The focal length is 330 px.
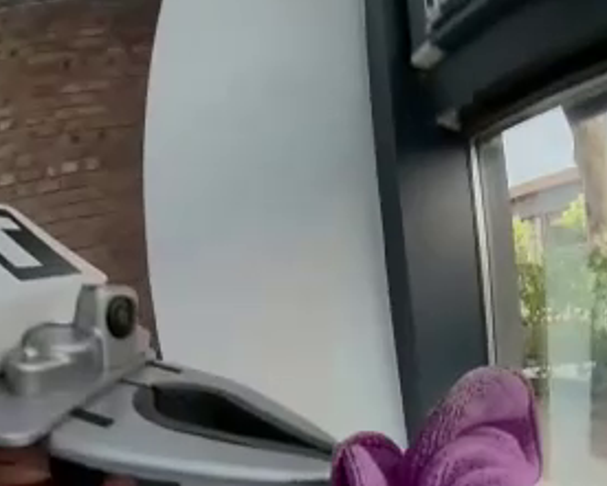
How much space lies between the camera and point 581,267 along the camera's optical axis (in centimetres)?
26.3

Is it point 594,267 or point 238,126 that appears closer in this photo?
point 594,267

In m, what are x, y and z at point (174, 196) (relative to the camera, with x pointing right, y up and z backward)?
(-0.128, 0.048, -0.360)

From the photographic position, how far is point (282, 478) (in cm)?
9.8

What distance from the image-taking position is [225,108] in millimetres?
387

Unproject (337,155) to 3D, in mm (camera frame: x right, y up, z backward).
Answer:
(36, 101, -401)

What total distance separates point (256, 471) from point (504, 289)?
1.195 ft

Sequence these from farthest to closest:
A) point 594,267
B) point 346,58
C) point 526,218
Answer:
point 346,58 → point 526,218 → point 594,267

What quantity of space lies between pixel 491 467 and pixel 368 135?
39.8cm

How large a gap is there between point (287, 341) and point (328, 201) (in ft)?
0.524

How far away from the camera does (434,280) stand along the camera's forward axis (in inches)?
14.15

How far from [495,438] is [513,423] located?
0.011 meters

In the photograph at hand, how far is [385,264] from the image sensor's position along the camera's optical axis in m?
0.383

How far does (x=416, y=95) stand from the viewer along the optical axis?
1.310 feet

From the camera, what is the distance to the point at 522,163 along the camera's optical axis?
0.335m

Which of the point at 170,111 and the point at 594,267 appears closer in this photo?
the point at 594,267

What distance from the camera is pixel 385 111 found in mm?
401

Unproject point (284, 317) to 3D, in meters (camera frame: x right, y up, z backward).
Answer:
(-0.021, -0.076, -0.355)

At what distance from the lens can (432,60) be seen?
1.258ft

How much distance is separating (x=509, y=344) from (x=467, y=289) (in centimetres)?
9.1

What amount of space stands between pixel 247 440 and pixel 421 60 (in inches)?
17.04

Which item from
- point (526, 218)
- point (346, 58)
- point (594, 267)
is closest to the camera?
point (594, 267)
